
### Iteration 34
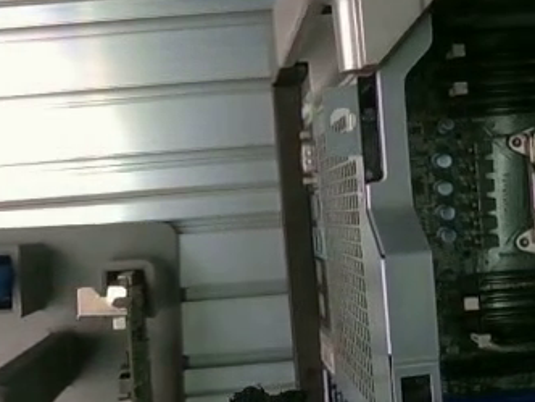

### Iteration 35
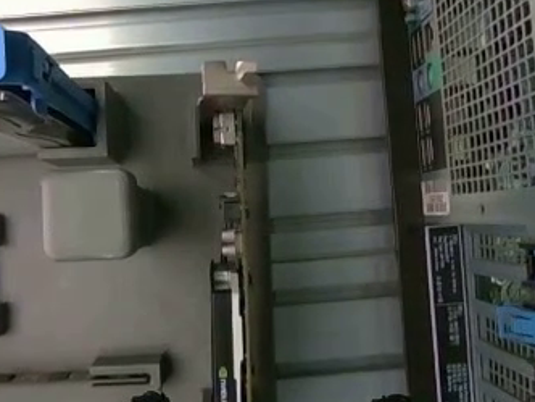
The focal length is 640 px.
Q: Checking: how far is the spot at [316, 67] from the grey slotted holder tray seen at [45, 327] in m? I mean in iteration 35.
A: 0.203 meters
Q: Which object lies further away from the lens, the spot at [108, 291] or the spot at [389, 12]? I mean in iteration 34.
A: The spot at [108, 291]

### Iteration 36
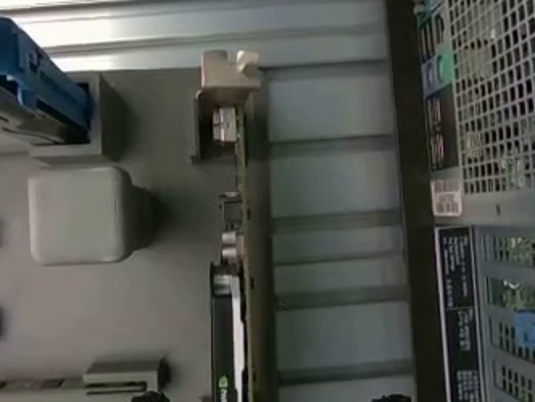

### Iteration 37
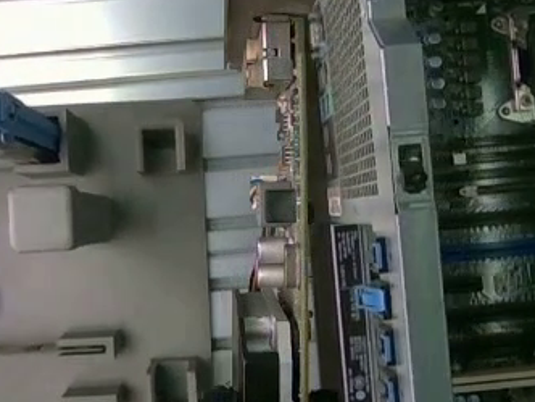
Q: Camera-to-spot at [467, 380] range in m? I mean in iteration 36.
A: 0.319 meters
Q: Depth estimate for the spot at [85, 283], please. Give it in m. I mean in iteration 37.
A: 0.410 meters
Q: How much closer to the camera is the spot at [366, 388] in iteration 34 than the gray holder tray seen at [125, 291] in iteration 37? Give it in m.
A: 0.167 meters
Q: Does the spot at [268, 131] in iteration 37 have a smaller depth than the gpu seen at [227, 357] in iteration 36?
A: No
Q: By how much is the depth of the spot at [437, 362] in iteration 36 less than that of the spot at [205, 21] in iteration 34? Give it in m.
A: 0.053 meters
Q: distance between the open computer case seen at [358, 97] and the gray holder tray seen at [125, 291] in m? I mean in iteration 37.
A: 0.205 meters
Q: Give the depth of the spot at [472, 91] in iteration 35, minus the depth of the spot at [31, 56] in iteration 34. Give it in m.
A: -0.103 meters
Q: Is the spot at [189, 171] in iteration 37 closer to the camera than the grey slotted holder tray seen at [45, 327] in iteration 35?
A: No
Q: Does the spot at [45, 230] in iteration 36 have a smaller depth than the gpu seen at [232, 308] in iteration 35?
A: Yes
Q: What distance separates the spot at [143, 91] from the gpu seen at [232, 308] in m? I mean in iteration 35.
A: 0.139 meters
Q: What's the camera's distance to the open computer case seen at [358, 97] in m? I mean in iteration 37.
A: 0.304 meters
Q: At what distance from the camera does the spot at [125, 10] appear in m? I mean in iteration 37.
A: 0.421 meters
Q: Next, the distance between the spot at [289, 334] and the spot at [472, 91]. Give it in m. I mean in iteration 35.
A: 0.161 meters
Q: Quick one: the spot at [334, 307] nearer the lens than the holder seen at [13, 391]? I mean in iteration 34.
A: No
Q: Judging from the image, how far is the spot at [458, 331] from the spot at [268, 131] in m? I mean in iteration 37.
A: 0.179 meters
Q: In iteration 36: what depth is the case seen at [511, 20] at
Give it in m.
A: 0.226 meters
